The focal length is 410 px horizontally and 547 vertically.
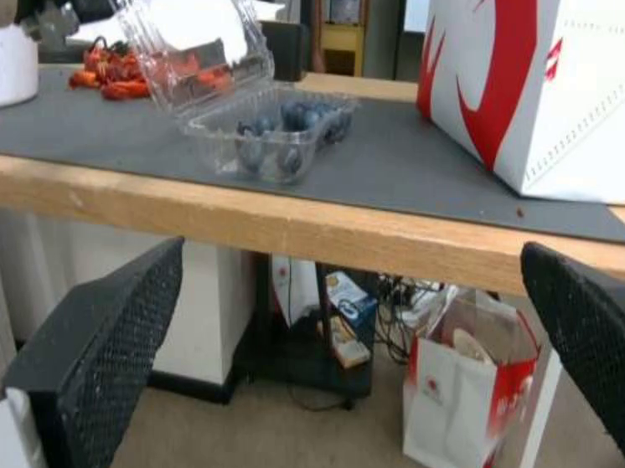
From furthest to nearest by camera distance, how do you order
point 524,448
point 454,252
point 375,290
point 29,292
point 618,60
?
point 375,290 > point 29,292 > point 524,448 > point 618,60 > point 454,252

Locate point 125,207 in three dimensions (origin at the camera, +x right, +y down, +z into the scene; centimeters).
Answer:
(-13.4, -1.4, 28.9)

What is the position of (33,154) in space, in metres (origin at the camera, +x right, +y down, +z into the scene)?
(-0.230, -0.049, 0.332)

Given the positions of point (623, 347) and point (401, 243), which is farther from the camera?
point (401, 243)

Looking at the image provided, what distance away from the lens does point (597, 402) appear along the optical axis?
90 mm

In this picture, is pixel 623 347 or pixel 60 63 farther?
pixel 60 63

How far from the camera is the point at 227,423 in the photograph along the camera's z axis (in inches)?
46.41

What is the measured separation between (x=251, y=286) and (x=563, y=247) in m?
1.18

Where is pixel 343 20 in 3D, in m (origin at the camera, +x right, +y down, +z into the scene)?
(0.182, -0.957, 2.423)

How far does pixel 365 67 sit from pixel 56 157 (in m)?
2.62

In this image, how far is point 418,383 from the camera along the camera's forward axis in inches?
41.45

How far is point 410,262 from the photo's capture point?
260 mm

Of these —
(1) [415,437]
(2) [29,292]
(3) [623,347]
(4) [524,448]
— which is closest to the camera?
(3) [623,347]

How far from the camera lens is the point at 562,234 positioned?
0.875 feet

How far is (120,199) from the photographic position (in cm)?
28.9

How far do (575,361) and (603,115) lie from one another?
0.866 feet

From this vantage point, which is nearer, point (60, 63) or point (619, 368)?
point (619, 368)

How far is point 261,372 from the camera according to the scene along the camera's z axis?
4.128 ft

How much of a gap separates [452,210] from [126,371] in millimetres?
249

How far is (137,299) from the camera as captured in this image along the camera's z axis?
0.289ft

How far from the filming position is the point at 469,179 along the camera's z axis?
1.137 ft

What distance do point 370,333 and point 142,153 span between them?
113.4 centimetres

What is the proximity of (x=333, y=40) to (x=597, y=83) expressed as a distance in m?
2.26
